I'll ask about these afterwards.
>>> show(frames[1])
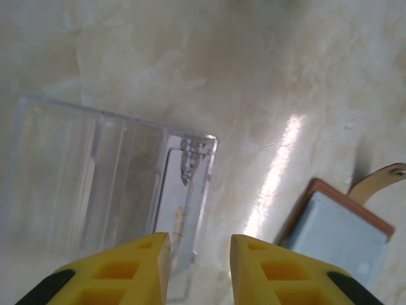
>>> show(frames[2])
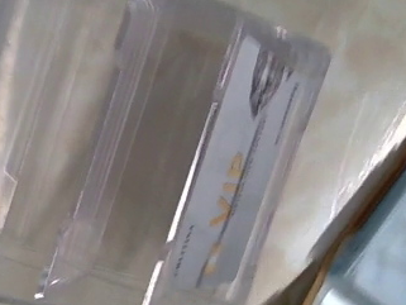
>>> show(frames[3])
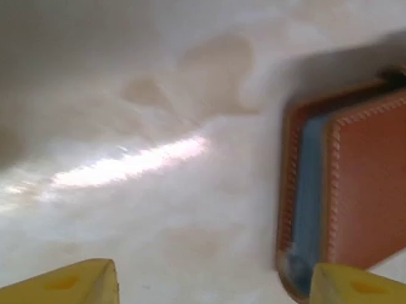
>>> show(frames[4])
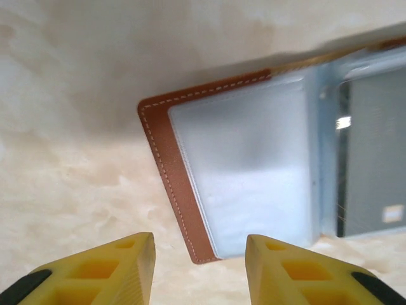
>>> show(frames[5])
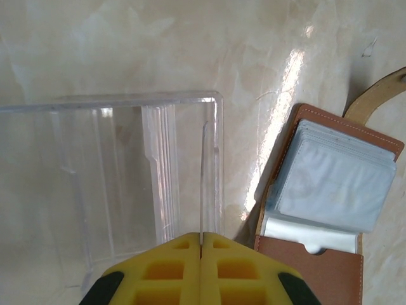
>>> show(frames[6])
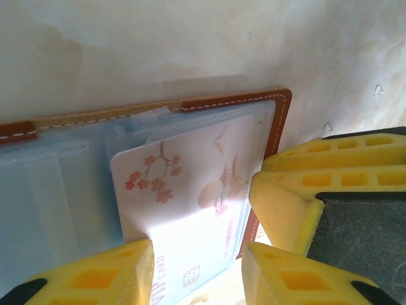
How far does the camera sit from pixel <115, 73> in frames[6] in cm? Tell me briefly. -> Looks like 7.3 centimeters.
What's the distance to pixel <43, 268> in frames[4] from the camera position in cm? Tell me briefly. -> 6.4 centimeters.
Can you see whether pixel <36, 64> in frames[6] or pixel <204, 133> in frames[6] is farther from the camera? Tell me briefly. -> Pixel <204, 133> in frames[6] is more distant.
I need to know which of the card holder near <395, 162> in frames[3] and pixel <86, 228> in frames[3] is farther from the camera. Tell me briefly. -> It's the card holder near <395, 162> in frames[3].
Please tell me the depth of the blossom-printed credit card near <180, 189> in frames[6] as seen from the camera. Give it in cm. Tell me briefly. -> Estimated at 10.0 centimeters.
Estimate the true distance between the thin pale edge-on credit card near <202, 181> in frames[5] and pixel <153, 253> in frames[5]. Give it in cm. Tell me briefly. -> 10.0 centimeters
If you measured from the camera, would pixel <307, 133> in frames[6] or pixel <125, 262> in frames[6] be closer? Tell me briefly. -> Pixel <125, 262> in frames[6] is closest.
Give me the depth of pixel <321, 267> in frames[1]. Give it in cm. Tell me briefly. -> Approximately 6.6 centimeters.
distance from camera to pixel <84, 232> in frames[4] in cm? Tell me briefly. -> Maybe 15.9 centimeters.
